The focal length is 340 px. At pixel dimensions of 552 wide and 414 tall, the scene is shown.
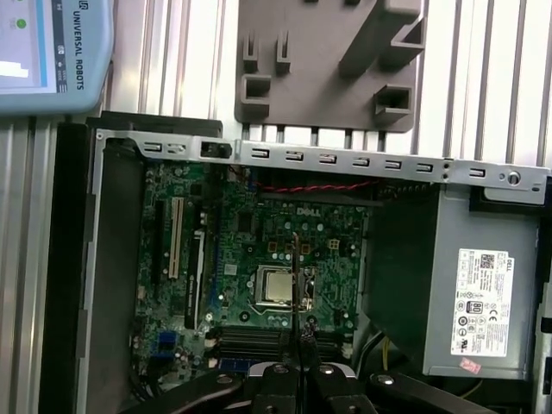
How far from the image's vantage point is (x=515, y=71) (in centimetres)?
40.3

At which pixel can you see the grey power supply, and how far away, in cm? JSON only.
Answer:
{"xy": [483, 294], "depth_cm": 24.5}

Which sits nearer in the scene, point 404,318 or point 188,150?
point 188,150

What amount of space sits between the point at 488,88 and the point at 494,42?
0.055 meters

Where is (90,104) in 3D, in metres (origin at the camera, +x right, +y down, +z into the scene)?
(-0.190, -0.109, 0.347)

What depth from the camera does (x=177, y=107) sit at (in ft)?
1.254

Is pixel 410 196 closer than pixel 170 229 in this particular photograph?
Yes

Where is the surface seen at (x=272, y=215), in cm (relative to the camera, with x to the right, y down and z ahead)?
(-0.4, 0.5, 37.7)

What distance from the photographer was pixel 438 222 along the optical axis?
243 millimetres

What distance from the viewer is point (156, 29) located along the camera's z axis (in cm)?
37.9

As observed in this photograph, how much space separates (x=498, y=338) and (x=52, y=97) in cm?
45.3

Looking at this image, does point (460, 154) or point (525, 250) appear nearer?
point (525, 250)

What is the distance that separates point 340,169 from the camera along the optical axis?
0.223 m

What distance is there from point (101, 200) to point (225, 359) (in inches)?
9.13

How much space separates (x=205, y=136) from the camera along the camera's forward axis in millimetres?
234

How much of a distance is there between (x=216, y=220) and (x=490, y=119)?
1.122ft

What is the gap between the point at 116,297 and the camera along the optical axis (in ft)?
0.962

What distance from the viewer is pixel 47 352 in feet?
0.702
